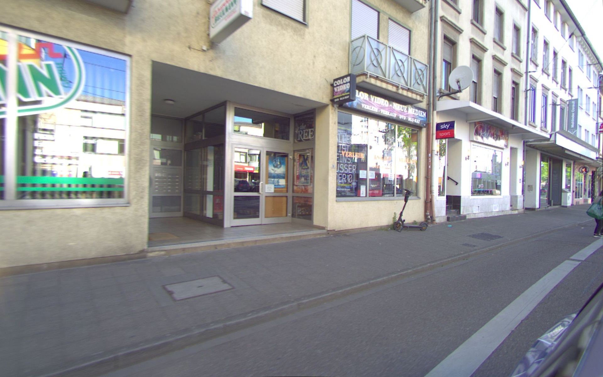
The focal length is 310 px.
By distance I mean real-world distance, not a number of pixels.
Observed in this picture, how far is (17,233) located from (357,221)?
6.90 m

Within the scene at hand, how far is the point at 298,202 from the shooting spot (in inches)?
354

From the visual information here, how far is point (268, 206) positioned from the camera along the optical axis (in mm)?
8539

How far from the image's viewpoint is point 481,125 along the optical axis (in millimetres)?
13009

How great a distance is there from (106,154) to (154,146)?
170 inches

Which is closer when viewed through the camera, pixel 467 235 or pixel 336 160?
pixel 336 160

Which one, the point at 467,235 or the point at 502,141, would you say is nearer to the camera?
the point at 467,235

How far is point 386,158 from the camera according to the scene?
940 cm

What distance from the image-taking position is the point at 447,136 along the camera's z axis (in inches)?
426

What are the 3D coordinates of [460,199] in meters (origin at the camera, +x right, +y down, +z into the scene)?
(6.51, 0.54, 12.47)

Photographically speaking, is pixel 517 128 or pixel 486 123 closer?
pixel 486 123

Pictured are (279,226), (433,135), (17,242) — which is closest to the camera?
(17,242)

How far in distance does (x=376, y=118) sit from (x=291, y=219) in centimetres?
374

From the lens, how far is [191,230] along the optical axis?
7.08 metres

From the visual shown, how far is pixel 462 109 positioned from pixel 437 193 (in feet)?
11.9

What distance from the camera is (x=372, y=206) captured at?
350 inches

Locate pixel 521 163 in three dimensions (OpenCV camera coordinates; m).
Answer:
(12.04, -1.08, 16.74)

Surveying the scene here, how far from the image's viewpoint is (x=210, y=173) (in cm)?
863

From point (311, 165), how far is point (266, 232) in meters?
2.42

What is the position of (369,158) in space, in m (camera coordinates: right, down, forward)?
(2.19, -0.77, 9.46)

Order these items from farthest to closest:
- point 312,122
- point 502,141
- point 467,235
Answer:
point 502,141 > point 467,235 > point 312,122

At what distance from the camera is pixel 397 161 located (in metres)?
10.4

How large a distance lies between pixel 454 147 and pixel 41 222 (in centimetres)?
1317
